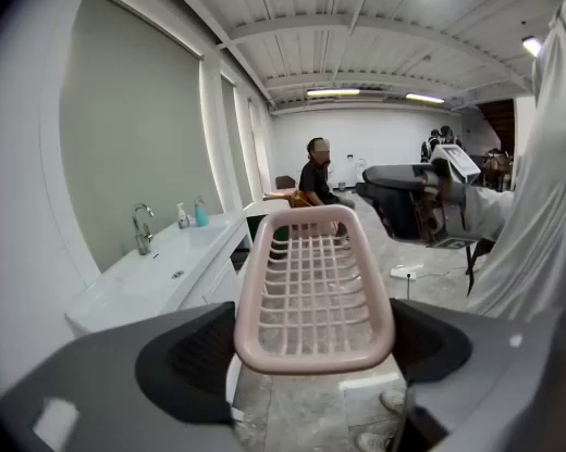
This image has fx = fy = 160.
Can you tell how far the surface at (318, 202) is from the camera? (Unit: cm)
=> I'd estimate 169.3 cm.
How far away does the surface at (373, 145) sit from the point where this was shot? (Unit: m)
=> 3.954 m or so.
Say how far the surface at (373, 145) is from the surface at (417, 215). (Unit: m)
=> About 5.015 m.
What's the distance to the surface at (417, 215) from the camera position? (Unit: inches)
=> Roughly 7.3 in from the viewpoint.
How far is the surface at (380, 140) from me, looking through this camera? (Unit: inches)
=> The camera is 152.1 in from the surface at (380, 140).
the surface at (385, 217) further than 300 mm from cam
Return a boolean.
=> false
